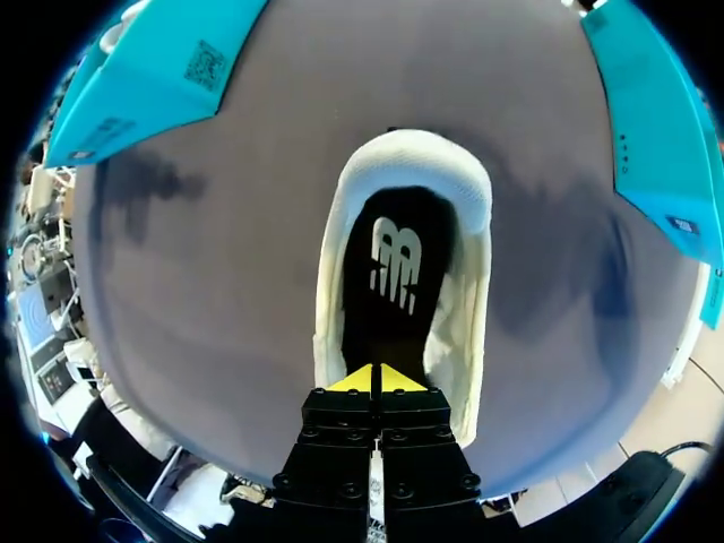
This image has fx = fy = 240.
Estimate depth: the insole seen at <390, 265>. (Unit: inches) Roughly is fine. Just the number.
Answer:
5
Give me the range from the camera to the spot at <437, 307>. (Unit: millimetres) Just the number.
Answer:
143
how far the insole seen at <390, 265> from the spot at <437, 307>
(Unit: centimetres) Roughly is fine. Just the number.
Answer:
4
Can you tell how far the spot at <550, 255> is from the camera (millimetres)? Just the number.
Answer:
172
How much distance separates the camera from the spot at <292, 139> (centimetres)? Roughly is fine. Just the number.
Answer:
15
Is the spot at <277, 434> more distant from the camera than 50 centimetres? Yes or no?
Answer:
no
